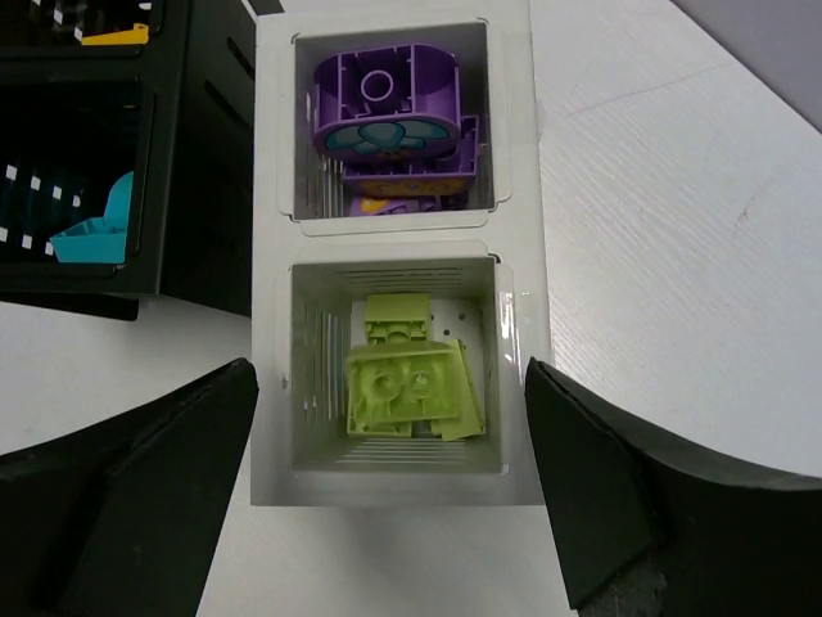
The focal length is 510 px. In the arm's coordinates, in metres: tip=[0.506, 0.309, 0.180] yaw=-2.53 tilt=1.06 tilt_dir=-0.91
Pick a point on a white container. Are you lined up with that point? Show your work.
White container: pixel (478, 257)
Going straight down, the gripper lands at: (413, 383)
Error right in the picture: about 0.028 m
Error up in the picture: about 0.042 m
Picture right, in the arm's axes = (cos(yaw), sin(yaw)) = (cos(-2.53), sin(-2.53)) = (-0.819, -0.574)
Picture up, in the arm's axes = (-sin(yaw), cos(yaw)) = (0.574, -0.819)
Move = error right * picture right + error up * picture up = 0.028 * (-0.819, -0.574) + 0.042 * (0.574, -0.819) = (0.001, -0.050) m
Goal = tip + move = (0.506, 0.309) + (0.001, -0.050) = (0.507, 0.259) m
Distance to move = sqrt(0.001^2 + (-0.050)^2) = 0.050 m
Lined up (within 0.02 m)? 0.050 >= 0.02, so no
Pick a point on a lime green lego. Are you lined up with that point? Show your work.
Lime green lego: pixel (398, 318)
Going straight down, the gripper lands at: (413, 383)
Error right in the picture: about -0.009 m
Error up in the picture: about 0.033 m
Picture right, in the arm's axes = (cos(yaw), sin(yaw)) = (cos(-2.53), sin(-2.53)) = (-0.819, -0.574)
Picture up, in the arm's axes = (-sin(yaw), cos(yaw)) = (0.574, -0.819)
Move = error right * picture right + error up * picture up = -0.009 * (-0.819, -0.574) + 0.033 * (0.574, -0.819) = (0.026, -0.022) m
Goal = tip + move = (0.506, 0.309) + (0.026, -0.022) = (0.532, 0.287) m
Distance to move = sqrt(0.026^2 + (-0.022)^2) = 0.034 m
Lined up (within 0.02 m)? 0.034 >= 0.02, so no
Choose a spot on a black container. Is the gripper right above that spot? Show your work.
Black container: pixel (161, 109)
Going straight down, the gripper lands at: (413, 383)
Error right in the picture: about -0.097 m
Error up in the picture: about 0.104 m
Picture right, in the arm's axes = (cos(yaw), sin(yaw)) = (cos(-2.53), sin(-2.53)) = (-0.819, -0.574)
Picture up, in the arm's axes = (-sin(yaw), cos(yaw)) = (0.574, -0.819)
Move = error right * picture right + error up * picture up = -0.097 * (-0.819, -0.574) + 0.104 * (0.574, -0.819) = (0.139, -0.029) m
Goal = tip + move = (0.506, 0.309) + (0.139, -0.029) = (0.645, 0.280) m
Distance to move = sqrt(0.139^2 + (-0.029)^2) = 0.142 m
Lined up (within 0.02 m)? 0.142 >= 0.02, so no
